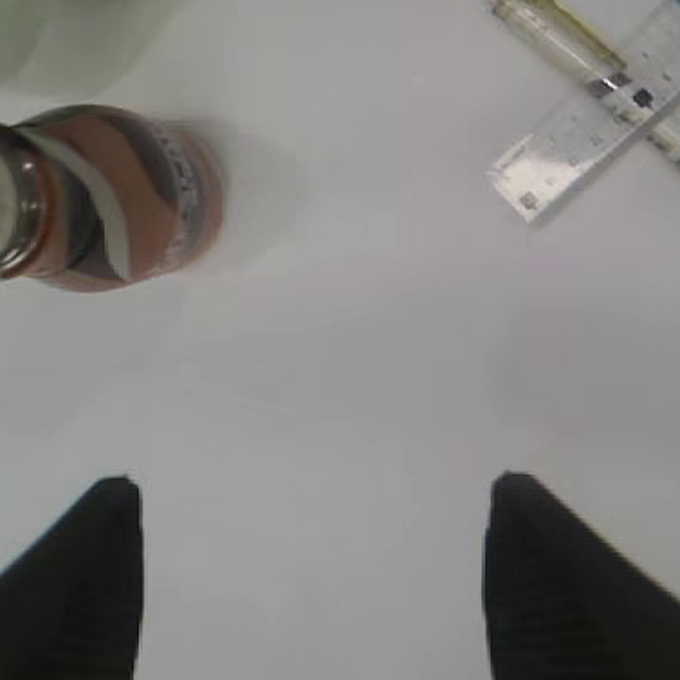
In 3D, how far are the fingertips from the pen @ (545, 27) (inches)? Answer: 9.5 inches
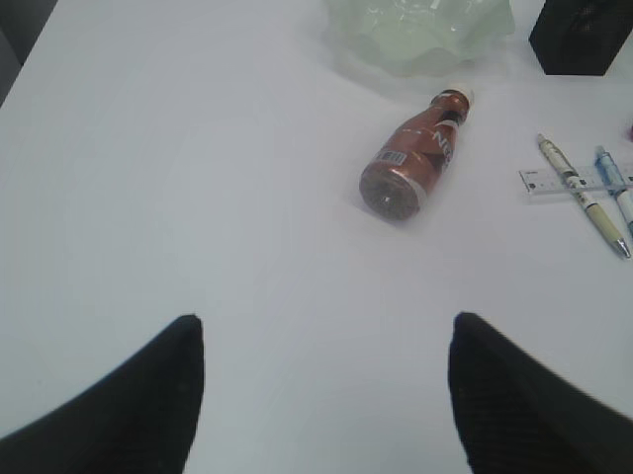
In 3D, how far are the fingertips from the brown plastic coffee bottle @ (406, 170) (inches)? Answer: 11.1 inches
